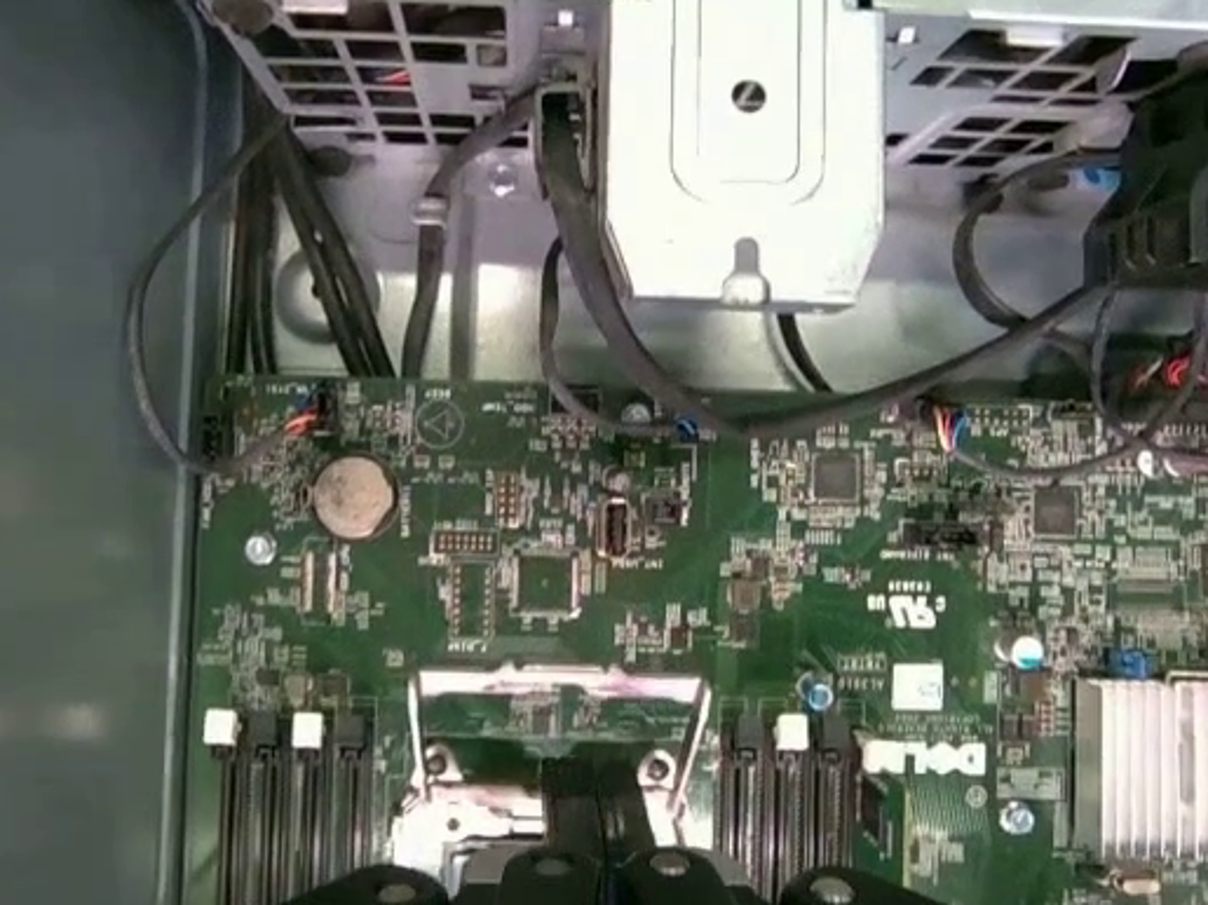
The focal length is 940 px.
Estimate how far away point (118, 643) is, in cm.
19.8
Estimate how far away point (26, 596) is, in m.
0.16
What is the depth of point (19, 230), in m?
0.15
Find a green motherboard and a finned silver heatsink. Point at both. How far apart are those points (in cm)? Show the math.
Green motherboard: pixel (836, 634), depth ≈ 23.8 cm
Finned silver heatsink: pixel (1169, 756), depth ≈ 22.9 cm
Offset in the image plane ≈ 8.6 cm
Depth offset = 23.8 − 22.9 = 0.9 cm
Straight-line distance = √(offset in the image plane² + depth offset²) = √(8.6² + 0.9²) = 8.6 cm
